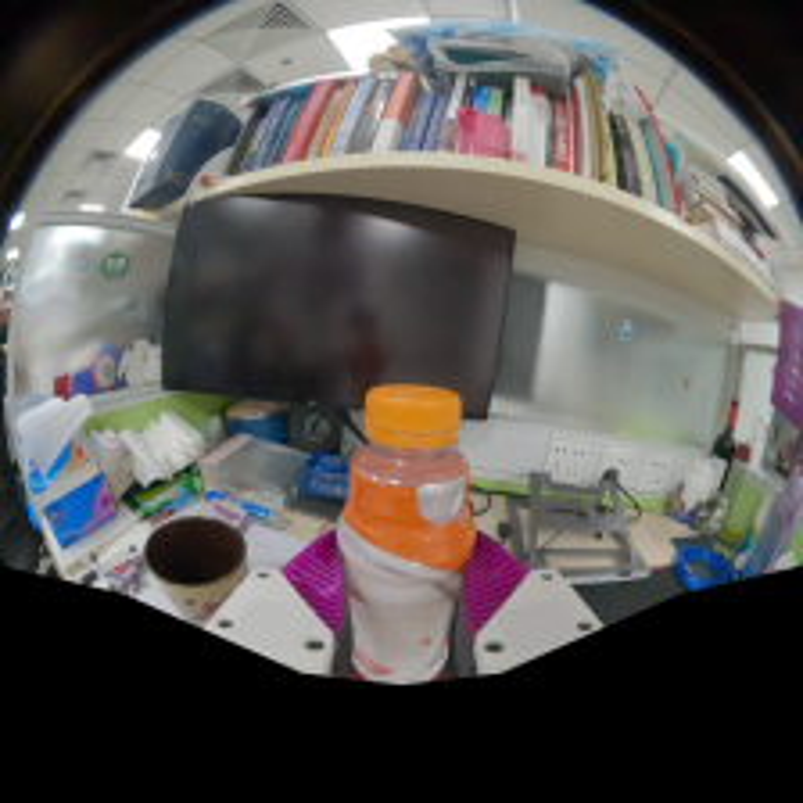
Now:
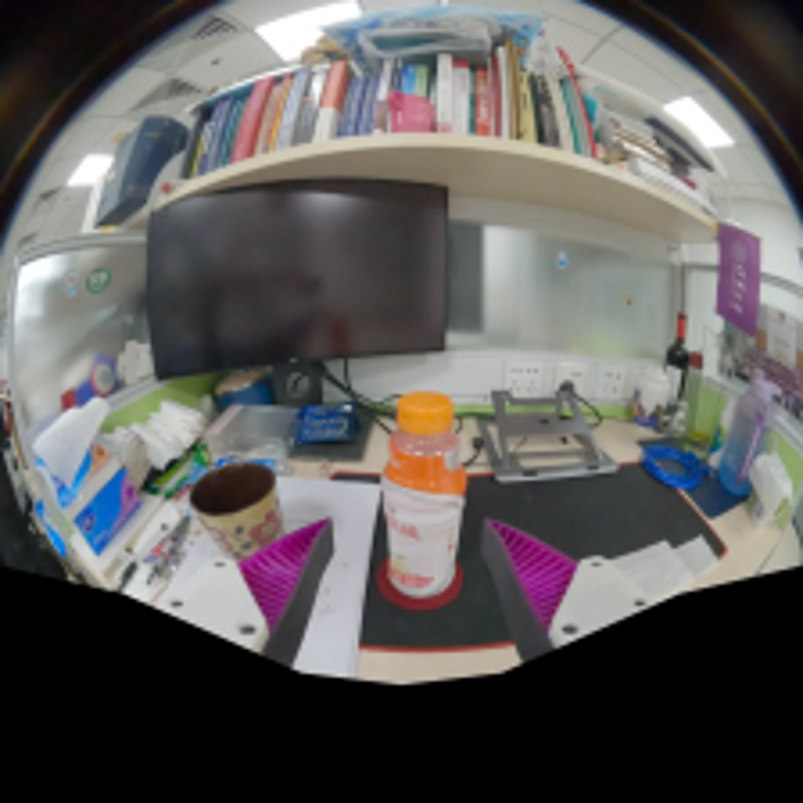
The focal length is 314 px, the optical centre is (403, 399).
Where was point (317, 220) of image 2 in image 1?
[365, 246]
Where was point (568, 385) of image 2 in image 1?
[612, 473]
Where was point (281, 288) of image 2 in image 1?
[312, 317]
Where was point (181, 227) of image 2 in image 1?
[215, 226]
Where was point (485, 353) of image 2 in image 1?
[531, 427]
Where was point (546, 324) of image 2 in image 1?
[600, 402]
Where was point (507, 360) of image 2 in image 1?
[553, 438]
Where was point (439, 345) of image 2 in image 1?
[482, 412]
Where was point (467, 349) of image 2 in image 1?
[512, 420]
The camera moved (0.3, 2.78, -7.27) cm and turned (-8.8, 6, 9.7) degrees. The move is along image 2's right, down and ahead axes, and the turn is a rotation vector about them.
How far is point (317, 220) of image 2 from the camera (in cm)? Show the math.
In image 1: (365, 246)
Lens distortion: too large to triangulate
Depth by eye ≈ 43.7 cm
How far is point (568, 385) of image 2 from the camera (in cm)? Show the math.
In image 1: (612, 473)
Lens distortion: too large to triangulate
Depth by eye ≈ 62.0 cm
